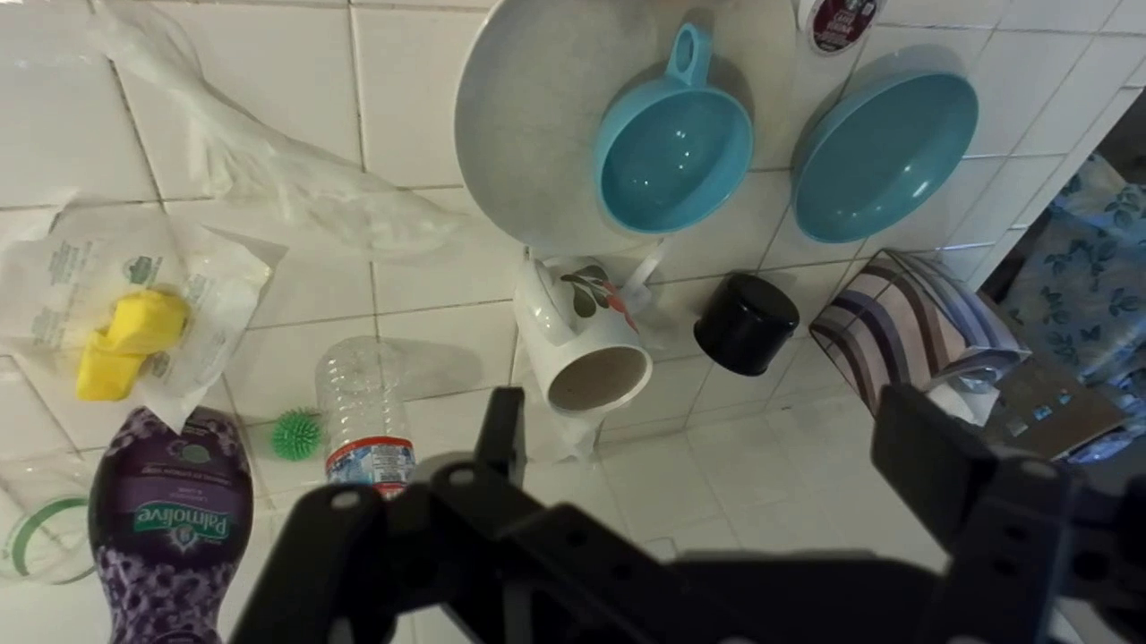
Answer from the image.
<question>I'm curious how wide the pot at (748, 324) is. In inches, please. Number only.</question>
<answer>3.0</answer>
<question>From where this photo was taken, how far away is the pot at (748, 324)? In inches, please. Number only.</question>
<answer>21.4</answer>
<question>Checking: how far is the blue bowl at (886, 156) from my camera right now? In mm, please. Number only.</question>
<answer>509</answer>
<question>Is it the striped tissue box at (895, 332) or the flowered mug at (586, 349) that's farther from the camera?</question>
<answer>striped tissue box</answer>
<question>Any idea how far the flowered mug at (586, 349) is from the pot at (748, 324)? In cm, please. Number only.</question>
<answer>17.4</answer>
